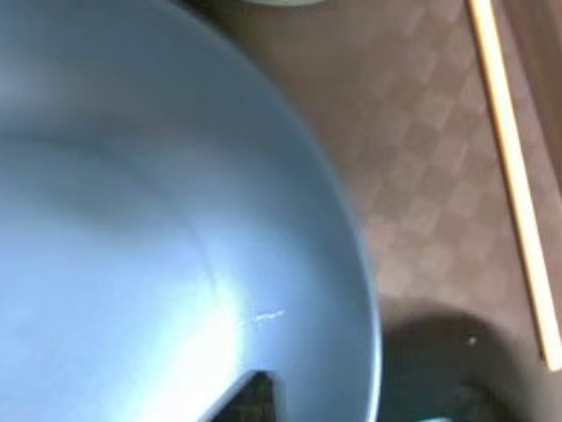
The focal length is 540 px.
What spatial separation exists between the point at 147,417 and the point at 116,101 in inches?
4.00

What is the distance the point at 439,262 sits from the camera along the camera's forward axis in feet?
0.632

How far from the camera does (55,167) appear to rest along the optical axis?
17.5 cm

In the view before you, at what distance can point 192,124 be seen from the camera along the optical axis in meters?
0.165

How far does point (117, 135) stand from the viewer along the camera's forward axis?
173 millimetres

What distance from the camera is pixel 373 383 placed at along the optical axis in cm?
14.3

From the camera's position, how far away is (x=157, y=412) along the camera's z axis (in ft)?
0.600

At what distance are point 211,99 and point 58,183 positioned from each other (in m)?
0.057

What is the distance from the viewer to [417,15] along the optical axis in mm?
187

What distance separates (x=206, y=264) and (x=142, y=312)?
0.084ft

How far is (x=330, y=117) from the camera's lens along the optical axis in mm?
187

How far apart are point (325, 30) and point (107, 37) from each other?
0.071m

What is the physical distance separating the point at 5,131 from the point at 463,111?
0.150m

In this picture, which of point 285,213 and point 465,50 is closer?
point 285,213

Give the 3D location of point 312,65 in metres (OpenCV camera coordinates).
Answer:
(0.011, -0.050, 0.185)

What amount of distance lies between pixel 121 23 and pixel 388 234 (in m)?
0.108

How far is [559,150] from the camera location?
0.193 meters

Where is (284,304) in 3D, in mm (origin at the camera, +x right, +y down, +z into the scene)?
(2, 30, 172)

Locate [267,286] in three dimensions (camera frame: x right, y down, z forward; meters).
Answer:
(-0.004, 0.024, 0.175)

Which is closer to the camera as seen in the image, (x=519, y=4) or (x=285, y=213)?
(x=285, y=213)
